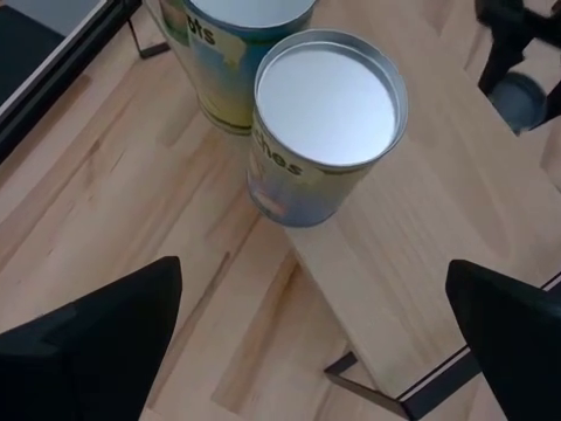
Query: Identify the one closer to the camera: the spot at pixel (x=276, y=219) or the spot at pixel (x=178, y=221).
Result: The spot at pixel (x=276, y=219) is nearer.
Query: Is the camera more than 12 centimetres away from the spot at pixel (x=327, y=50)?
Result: yes
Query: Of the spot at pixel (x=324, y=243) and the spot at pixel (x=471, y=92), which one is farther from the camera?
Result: The farther one is the spot at pixel (x=471, y=92).
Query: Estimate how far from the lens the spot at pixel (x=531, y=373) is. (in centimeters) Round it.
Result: 8 centimetres or so.
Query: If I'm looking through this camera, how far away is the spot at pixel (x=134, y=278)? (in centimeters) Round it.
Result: I'd say 9 centimetres.
